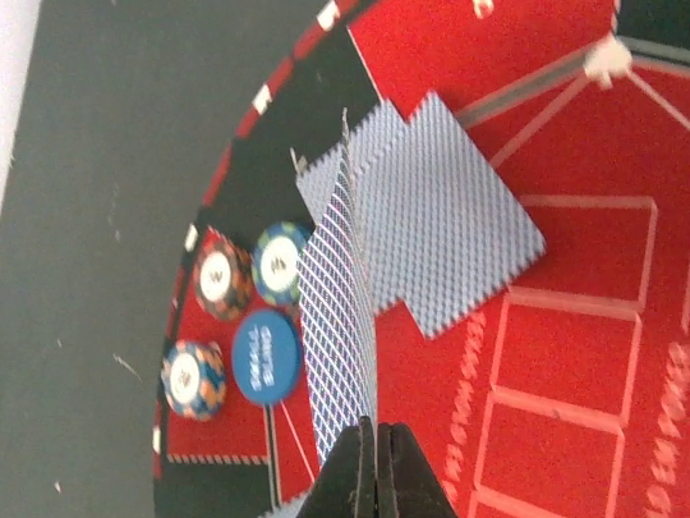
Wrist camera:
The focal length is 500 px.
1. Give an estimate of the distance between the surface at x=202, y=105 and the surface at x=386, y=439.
30.6 centimeters
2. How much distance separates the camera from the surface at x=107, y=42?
45.2 centimeters
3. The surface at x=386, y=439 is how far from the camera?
8.2 centimeters
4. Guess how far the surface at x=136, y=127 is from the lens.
39.4 centimeters
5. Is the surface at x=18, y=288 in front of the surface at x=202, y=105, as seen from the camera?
Nope
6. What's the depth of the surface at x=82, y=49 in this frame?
48.9 centimeters
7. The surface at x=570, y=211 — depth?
17.6 centimeters
